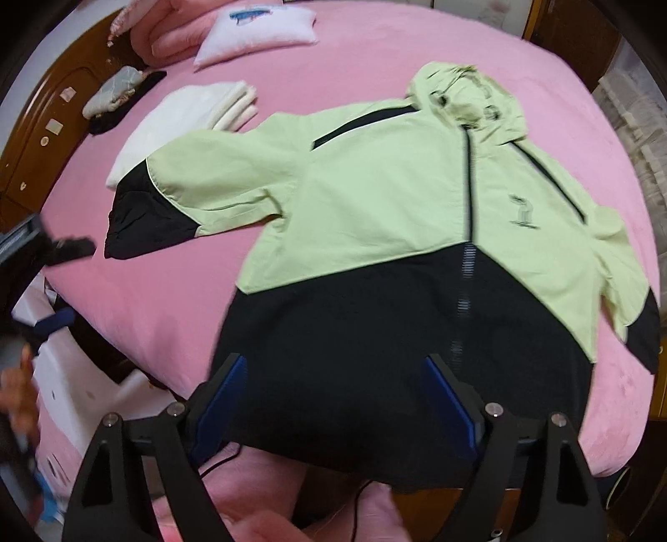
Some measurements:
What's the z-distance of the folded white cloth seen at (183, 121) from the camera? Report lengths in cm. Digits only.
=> 35.0
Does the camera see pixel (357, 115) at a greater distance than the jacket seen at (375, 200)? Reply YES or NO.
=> YES
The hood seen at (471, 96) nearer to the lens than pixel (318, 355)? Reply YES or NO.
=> NO
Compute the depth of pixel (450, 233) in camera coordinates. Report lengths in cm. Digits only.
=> 28.8
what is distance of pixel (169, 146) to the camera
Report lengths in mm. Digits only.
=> 312
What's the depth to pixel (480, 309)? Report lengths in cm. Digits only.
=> 26.3
